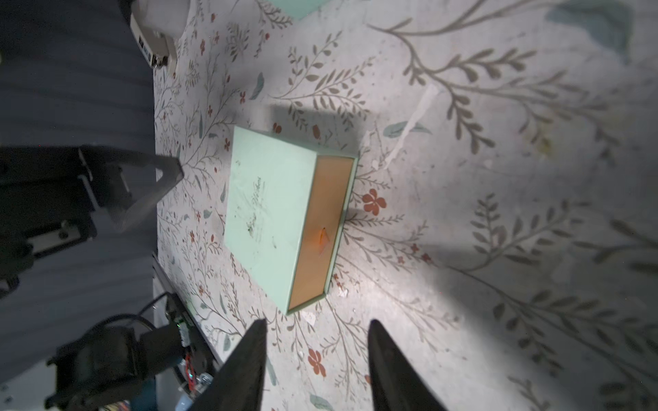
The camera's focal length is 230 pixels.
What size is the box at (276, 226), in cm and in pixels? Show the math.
Actual size ≈ 9.0 cm
Edge pixels: (262, 288), (296, 142)
Size in the image = √((296 - 262)² + (288 - 142)²) = 150 px
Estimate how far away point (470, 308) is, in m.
0.100
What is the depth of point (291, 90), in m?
0.175
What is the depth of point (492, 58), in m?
0.090
